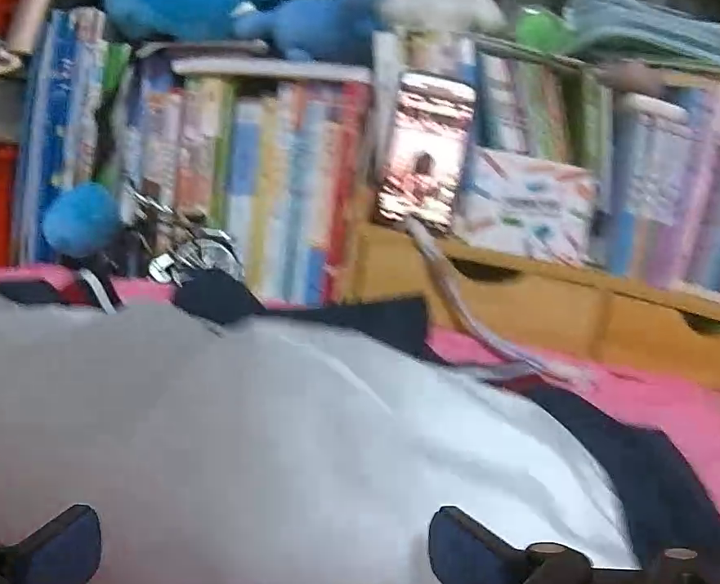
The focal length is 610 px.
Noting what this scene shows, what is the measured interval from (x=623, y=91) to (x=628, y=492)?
429 millimetres

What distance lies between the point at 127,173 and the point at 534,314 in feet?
1.38

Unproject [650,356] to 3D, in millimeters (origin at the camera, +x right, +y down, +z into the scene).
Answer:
(280, 53, 542)

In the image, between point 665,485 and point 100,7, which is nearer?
point 665,485

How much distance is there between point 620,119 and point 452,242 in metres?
0.22

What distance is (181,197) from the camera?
1.965ft

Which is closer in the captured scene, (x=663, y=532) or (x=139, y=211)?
(x=663, y=532)

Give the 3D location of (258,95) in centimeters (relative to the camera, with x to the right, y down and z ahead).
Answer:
(-9.5, -19.9, 58.8)

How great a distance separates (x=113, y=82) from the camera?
56.1 cm

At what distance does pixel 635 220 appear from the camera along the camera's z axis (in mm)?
554

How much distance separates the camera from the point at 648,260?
1.833 feet

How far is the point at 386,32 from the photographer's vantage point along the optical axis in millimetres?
595

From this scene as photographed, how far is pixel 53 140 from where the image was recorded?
1.847 ft

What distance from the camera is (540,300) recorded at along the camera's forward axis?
0.55 metres

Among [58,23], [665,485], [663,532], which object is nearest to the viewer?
[663,532]

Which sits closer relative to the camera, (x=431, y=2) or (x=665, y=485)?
(x=665, y=485)

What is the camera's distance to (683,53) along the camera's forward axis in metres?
0.57

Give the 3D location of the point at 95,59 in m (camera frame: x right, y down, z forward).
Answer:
(-0.255, -0.243, 0.548)

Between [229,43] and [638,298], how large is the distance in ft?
1.51

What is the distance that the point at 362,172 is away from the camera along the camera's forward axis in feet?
1.87

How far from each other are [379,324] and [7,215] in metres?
0.41

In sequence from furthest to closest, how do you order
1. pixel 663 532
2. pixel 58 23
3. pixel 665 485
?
pixel 58 23 > pixel 665 485 > pixel 663 532

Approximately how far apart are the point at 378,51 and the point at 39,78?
0.34 meters
